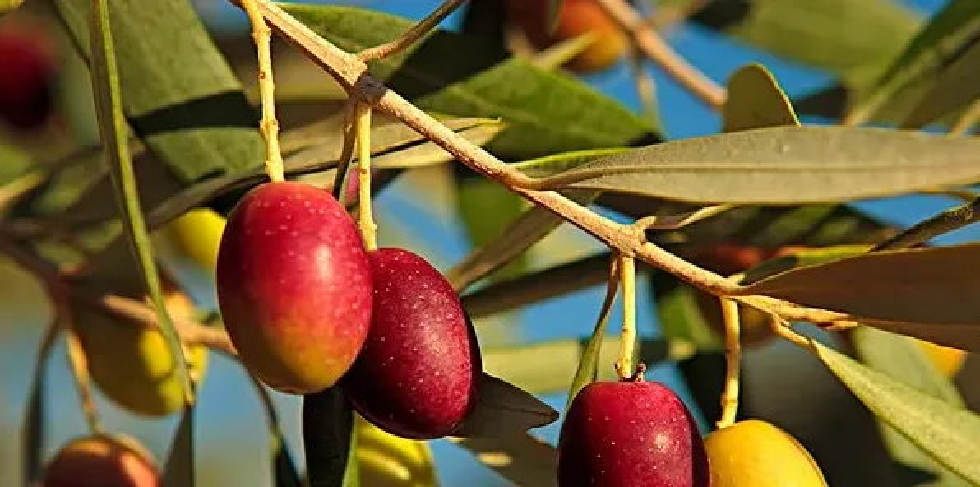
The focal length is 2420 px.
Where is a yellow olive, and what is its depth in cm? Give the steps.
Location: (137, 359)
Edges: (74, 320), (181, 389)
Apparent span = √((181 − 74)² + (389 − 320)²) = 127 px
Physical span ≈ 1.8 cm
Distance from the camera = focal length × physical span ÷ apparent span = 2420 × 1.8 ÷ 127 = 34.3 cm
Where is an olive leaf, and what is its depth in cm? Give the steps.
Location: (503, 412)
Edges: (453, 431), (554, 410)
Apparent span = √((554 − 453)² + (431 − 410)²) = 103 px
Physical span ≈ 1.2 cm
Distance from the camera = focal length × physical span ÷ apparent span = 2420 × 1.2 ÷ 103 = 28.2 cm
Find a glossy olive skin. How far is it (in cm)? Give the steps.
Location: (293, 287)
Edges: (280, 183), (308, 392)
Apparent span = √((308 − 280)² + (392 − 183)²) = 211 px
Physical span ≈ 2.1 cm
Distance from the camera = focal length × physical span ÷ apparent span = 2420 × 2.1 ÷ 211 = 24.1 cm
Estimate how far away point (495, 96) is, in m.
0.340
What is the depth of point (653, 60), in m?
0.458
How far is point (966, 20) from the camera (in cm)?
39.4
